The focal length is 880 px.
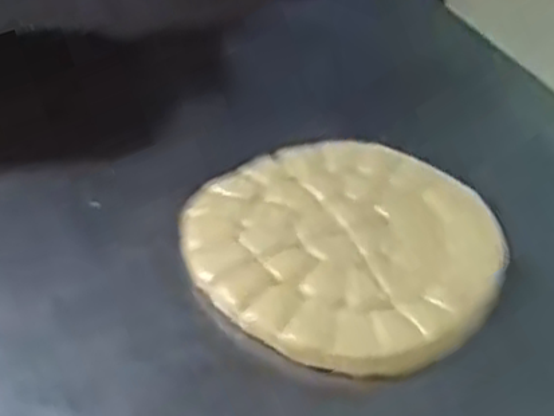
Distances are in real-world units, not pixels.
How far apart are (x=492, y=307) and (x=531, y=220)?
0.174 m

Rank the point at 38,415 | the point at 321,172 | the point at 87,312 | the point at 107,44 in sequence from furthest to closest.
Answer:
the point at 107,44 → the point at 321,172 → the point at 87,312 → the point at 38,415

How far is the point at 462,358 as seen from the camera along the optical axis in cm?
77.0

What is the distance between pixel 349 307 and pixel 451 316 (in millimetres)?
95

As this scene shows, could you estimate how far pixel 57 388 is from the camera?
735 mm

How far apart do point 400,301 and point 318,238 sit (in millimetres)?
104

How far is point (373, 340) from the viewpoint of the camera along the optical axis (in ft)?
2.521

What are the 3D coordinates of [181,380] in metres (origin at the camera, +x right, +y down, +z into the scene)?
(-0.080, 0.145, 0.742)

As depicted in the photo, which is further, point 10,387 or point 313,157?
point 313,157

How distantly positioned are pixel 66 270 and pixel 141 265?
2.67 inches

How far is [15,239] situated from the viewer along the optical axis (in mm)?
854

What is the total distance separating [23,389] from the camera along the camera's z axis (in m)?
0.733

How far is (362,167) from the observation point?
0.951 metres

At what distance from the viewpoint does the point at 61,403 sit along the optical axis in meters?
0.725

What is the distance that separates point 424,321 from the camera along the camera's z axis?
78.9 centimetres

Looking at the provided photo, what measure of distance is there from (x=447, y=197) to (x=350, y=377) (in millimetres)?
256

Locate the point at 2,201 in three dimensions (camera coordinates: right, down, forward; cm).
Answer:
(-27.3, -0.5, 90.1)

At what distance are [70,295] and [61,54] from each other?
54.5 centimetres

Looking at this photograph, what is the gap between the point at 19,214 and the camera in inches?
34.84

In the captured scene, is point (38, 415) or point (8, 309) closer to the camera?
point (38, 415)

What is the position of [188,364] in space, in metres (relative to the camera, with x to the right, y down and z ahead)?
(-0.076, 0.135, 0.758)

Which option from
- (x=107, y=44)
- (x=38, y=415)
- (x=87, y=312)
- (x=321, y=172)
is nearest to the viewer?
(x=38, y=415)

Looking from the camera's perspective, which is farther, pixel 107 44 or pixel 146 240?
pixel 107 44
